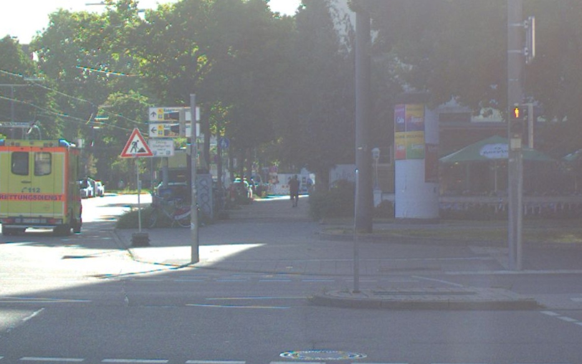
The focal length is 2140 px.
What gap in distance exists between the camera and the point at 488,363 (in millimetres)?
18450

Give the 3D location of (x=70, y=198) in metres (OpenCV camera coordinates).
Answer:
(-6.31, 0.47, 61.33)

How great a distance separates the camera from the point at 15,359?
60.1ft

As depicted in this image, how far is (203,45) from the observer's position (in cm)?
7835

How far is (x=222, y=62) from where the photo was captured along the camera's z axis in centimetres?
7940

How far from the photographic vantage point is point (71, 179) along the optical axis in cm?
6130

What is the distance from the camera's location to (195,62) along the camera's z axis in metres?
76.6

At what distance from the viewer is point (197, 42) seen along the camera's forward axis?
255ft

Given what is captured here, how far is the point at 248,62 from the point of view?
76.2m

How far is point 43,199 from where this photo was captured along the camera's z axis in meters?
61.3
